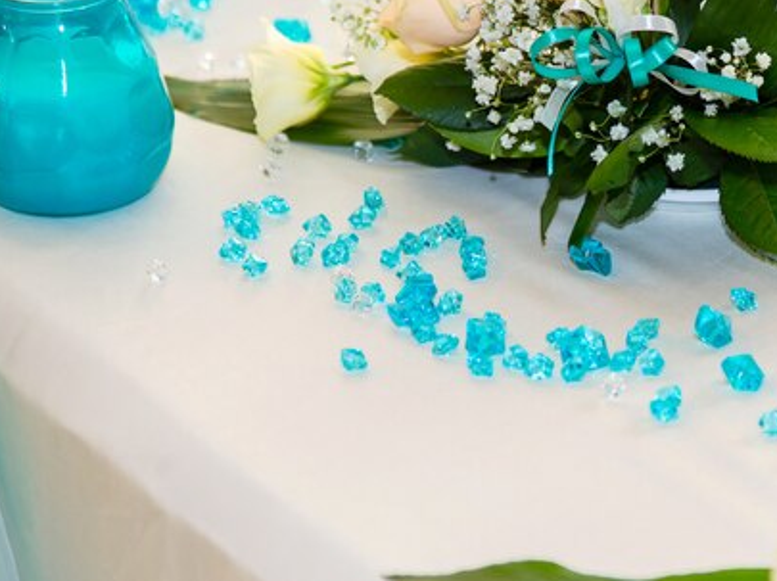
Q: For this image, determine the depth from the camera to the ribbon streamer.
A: ~1094 mm.
